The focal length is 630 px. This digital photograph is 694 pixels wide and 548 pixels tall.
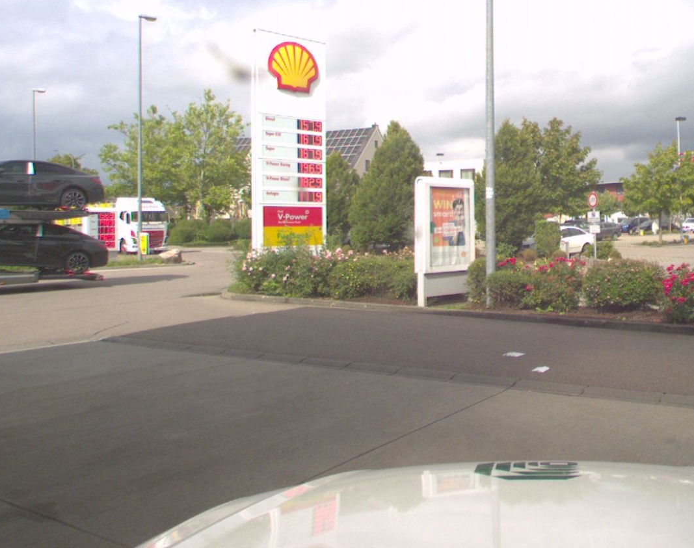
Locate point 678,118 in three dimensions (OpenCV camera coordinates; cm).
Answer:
(2137, -988, 3664)

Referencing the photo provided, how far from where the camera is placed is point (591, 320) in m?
9.37

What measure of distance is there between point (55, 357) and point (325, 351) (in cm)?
359

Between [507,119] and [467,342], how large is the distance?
19.9 meters

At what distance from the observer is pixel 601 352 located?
7301 millimetres

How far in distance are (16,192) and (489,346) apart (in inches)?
640

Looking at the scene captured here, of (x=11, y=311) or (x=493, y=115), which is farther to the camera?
(x=11, y=311)

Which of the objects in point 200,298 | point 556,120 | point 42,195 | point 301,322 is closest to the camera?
point 301,322

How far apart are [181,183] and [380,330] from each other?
63733 mm

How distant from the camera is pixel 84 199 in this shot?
2148 centimetres

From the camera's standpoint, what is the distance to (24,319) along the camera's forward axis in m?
14.3

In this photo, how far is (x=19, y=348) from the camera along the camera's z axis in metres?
10.9

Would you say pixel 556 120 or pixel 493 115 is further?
pixel 556 120

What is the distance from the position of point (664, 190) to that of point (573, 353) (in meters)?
31.1

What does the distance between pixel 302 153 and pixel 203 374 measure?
11.7 m

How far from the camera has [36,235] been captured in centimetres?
2080

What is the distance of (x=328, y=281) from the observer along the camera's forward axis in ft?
50.6

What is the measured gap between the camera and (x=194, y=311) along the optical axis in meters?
14.5

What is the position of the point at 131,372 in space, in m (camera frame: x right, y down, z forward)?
(-2.34, 1.09, 8.39)

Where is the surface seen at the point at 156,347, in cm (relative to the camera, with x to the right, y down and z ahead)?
(-258, 101, 1033)

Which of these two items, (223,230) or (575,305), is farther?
(223,230)

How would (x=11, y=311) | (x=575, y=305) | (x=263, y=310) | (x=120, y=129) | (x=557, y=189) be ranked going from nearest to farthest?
(x=575, y=305) → (x=263, y=310) → (x=11, y=311) → (x=557, y=189) → (x=120, y=129)

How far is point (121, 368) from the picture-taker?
8.64 meters
